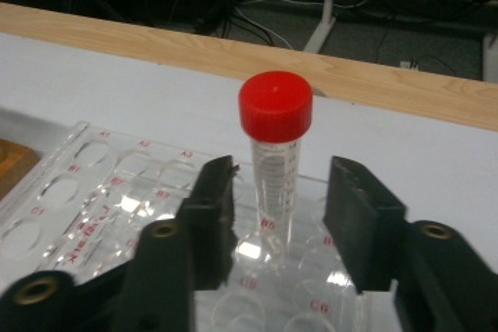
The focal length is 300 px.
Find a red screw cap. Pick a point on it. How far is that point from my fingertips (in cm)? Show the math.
Where the fingertips would meet: pixel (275, 183), depth ~ 11.2 cm
Red screw cap: pixel (274, 93), depth ~ 8.2 cm
Forward = object depth - fingertip depth = 8.2 - 11.2 = -3.0 cm
Right of the fingertips ~ -0.2 cm
Down from the fingertips ~ -2.6 cm
Straight-line distance = sqrt(forward**2 + right**2 + down**2) = sqrt((-3.0)**2 + (-0.2)**2 + (-2.6)**2) = 4.0 cm
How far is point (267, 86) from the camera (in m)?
0.084
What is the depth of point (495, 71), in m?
1.194
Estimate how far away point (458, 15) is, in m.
1.518
